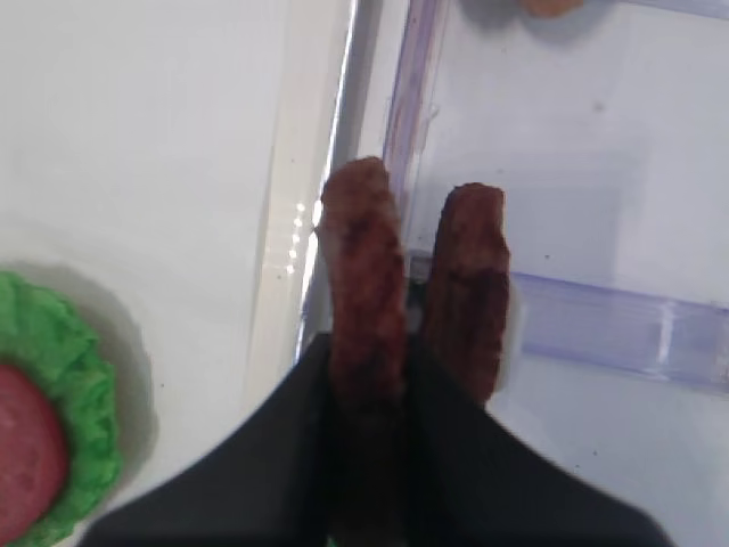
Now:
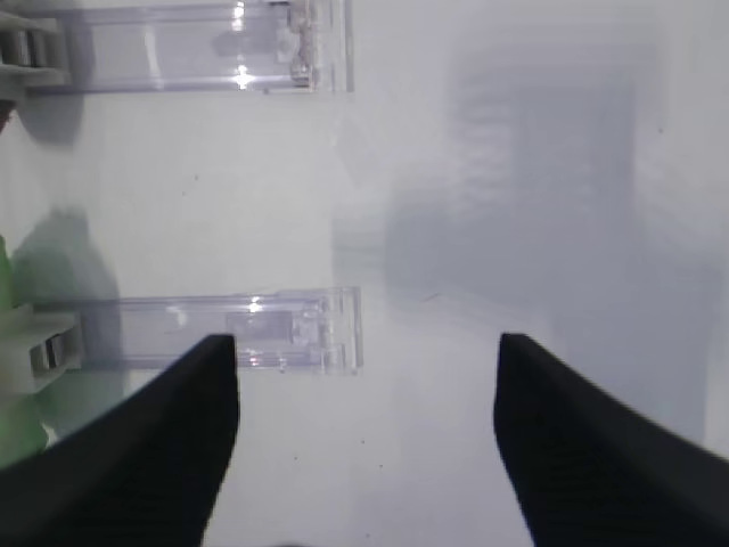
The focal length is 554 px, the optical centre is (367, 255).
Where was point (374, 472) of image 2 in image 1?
out of view
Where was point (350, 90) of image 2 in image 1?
out of view
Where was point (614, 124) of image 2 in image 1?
out of view
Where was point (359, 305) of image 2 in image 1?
out of view
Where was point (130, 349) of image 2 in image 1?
out of view
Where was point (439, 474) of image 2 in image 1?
out of view
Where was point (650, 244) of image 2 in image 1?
out of view
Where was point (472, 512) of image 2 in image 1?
out of view
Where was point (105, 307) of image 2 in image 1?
out of view
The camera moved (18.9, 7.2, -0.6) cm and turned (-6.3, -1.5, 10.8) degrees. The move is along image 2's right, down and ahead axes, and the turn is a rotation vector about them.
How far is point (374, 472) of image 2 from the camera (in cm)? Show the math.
In image 1: out of view, so can't triangulate
Estimated depth ≈ 26.9 cm
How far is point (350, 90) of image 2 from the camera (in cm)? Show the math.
In image 1: out of view, so can't triangulate
Estimated depth ≈ 23.5 cm
